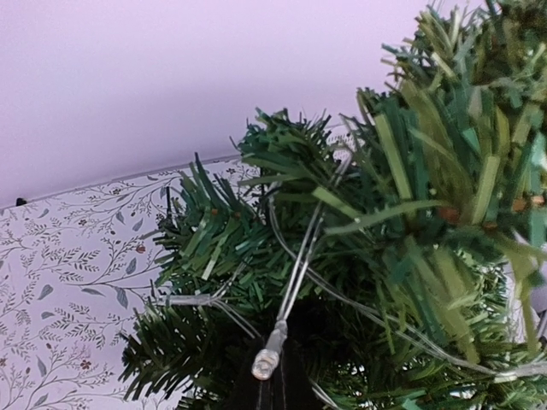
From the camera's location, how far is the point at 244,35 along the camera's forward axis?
47.0cm

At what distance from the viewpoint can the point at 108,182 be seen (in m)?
0.520

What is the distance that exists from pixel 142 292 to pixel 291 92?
0.501 metres

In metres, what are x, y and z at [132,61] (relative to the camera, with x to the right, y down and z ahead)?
(-0.228, -0.230, 0.408)

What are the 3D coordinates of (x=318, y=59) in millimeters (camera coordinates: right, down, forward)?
(105, -312, 585)

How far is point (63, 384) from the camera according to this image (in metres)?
0.257

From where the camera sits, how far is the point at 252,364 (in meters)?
0.074

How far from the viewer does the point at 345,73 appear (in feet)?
2.136

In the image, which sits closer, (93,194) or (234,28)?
(234,28)

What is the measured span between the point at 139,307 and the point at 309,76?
564 millimetres

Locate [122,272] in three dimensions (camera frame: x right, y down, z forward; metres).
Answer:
(-0.226, 0.109, 0.396)

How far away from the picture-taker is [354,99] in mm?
733

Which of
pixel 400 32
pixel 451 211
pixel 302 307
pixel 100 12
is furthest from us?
pixel 400 32

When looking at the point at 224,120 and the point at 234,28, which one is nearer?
the point at 234,28

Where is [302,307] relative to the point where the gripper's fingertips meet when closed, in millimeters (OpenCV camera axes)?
(14, -5, 30)

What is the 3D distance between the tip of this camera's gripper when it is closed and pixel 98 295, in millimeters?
377

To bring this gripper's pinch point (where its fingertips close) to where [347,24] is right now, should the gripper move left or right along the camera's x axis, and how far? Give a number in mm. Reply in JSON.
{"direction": "right", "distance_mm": 168}

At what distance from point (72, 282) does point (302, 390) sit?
43.7 cm

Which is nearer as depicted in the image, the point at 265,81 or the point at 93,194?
the point at 93,194

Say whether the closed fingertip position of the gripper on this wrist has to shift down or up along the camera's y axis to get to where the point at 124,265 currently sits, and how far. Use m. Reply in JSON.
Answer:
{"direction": "down", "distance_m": 0.047}

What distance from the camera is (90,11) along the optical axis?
31.2cm

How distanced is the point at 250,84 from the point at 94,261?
437mm

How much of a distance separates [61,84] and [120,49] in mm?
115

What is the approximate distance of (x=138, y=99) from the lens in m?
0.460

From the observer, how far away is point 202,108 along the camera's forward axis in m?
0.543

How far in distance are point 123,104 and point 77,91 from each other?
89 millimetres

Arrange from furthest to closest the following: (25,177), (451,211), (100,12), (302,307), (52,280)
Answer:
(25,177) > (52,280) > (100,12) > (302,307) > (451,211)
